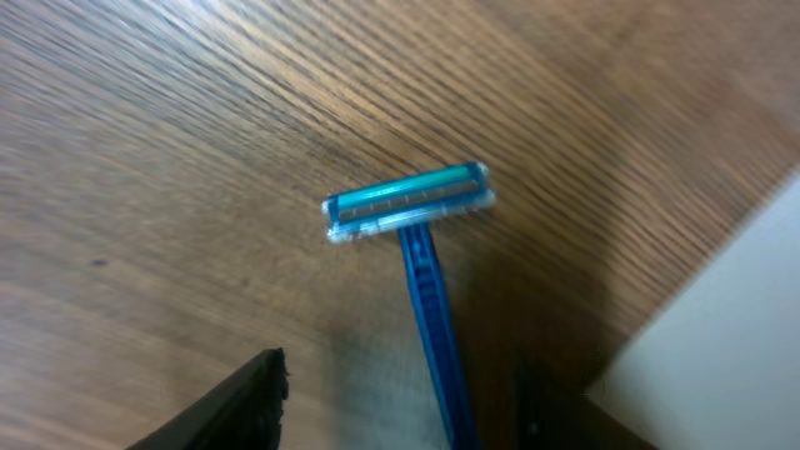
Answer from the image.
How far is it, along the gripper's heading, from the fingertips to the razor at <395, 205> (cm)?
Around 3.6 centimeters to go.
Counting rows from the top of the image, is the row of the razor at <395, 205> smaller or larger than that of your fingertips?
The row number is smaller for the razor at <395, 205>.
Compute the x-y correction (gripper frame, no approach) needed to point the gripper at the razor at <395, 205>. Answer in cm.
You'd move 0.1 centimeters to the left and 2.6 centimeters up.
